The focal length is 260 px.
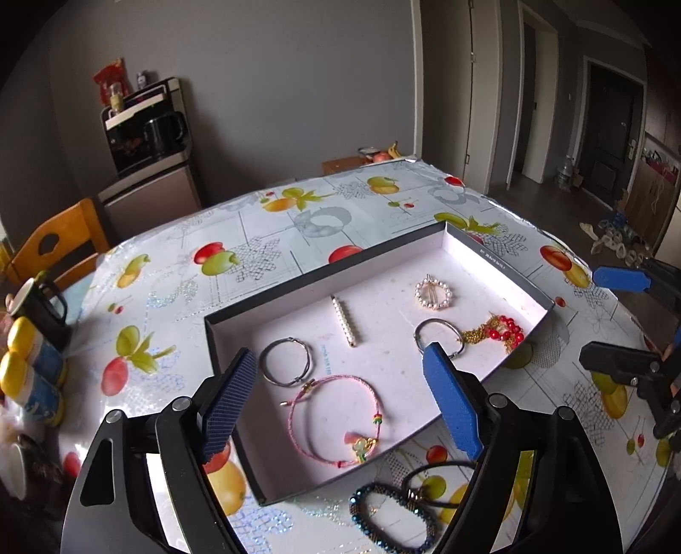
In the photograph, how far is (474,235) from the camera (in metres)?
0.349

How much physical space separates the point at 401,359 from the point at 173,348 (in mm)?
240

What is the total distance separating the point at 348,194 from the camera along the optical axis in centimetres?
45.8

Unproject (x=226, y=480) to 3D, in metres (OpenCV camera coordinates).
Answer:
(-0.090, 0.156, 0.148)

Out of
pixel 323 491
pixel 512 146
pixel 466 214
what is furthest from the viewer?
pixel 512 146

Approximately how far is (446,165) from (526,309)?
2.345m

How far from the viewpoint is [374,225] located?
37.9 cm

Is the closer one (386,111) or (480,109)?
(386,111)

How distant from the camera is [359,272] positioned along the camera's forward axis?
281mm

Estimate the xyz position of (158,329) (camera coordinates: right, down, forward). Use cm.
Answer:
(-22.4, 5.8, 26.1)

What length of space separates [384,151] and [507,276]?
45.29 inches

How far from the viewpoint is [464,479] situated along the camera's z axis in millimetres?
138

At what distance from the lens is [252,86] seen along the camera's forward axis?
3.078 feet

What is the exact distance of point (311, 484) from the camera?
14.7 centimetres

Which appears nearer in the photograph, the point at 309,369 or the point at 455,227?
the point at 309,369

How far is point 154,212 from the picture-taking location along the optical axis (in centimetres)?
79.5

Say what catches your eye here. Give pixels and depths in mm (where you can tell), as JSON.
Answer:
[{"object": "black mug", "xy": [38, 307]}, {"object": "pink cord bracelet", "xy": [336, 416]}, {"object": "pearl bar clip", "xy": [344, 321], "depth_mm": 245}, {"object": "dark beaded bracelet", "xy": [392, 518]}, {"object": "round pearl clip", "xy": [433, 292], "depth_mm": 265}, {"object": "black hair tie", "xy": [439, 484]}]

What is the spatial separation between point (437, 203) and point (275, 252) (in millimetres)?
286
